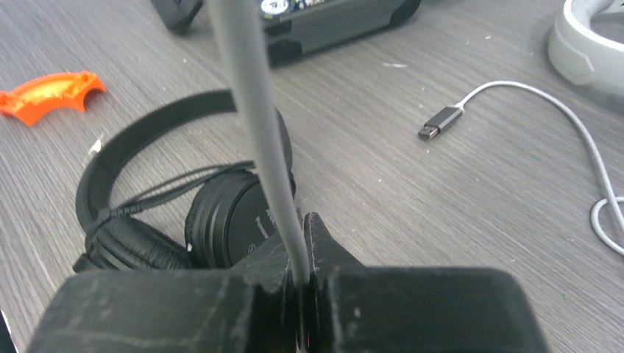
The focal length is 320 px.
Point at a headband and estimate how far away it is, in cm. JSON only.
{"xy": [211, 103], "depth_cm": 27.3}
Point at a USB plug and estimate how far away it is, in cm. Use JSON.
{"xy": [443, 120], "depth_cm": 27.1}
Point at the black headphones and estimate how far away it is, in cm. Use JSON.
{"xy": [230, 226], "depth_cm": 16.9}
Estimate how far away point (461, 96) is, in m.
0.305
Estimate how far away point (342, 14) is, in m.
0.312
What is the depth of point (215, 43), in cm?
35.2
